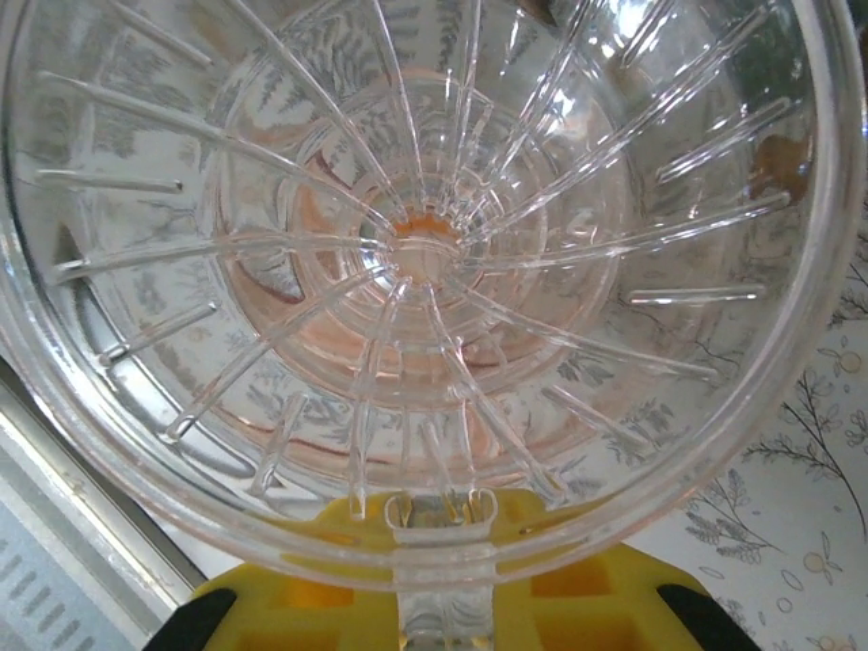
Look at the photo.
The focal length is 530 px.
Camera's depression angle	84 degrees
